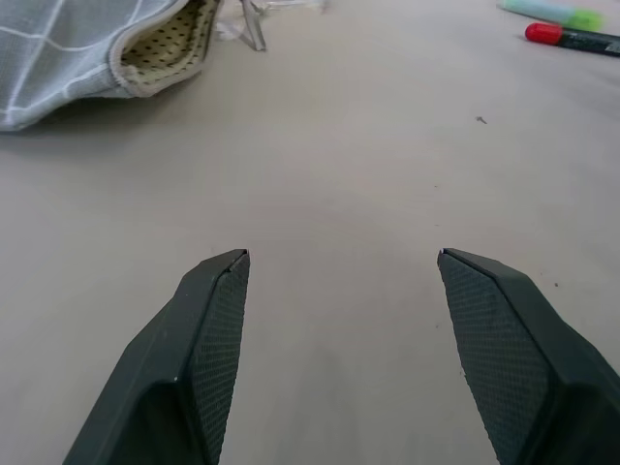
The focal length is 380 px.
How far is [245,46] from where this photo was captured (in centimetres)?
26.5

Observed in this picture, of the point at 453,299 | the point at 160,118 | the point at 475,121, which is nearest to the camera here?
the point at 453,299

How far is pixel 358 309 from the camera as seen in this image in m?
0.130

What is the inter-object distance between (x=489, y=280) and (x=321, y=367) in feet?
0.195

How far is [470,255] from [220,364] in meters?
0.063

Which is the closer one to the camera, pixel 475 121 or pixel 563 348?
pixel 563 348

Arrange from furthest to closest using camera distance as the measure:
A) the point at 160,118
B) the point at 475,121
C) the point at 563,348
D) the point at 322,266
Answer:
the point at 475,121, the point at 160,118, the point at 322,266, the point at 563,348

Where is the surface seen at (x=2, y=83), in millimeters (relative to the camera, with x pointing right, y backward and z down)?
(-151, -185, -75)

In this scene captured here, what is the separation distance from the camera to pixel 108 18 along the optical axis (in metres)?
0.230

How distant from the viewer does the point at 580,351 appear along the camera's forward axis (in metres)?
0.060

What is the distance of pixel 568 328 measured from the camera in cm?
6.4

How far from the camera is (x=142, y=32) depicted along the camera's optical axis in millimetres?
214

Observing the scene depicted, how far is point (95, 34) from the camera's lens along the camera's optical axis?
0.223 meters

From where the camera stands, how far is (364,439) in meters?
0.104

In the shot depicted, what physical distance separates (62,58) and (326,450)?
234 mm

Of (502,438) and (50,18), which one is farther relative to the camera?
(50,18)

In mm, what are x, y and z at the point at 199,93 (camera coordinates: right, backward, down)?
(-63, -213, -80)

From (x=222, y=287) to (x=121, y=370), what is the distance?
2.3 centimetres

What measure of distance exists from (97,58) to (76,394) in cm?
17.6

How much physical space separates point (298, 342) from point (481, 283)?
60 mm

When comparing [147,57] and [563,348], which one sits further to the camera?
[147,57]

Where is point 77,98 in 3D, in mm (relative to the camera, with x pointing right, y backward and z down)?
(-116, -187, -69)

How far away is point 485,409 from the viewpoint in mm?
76
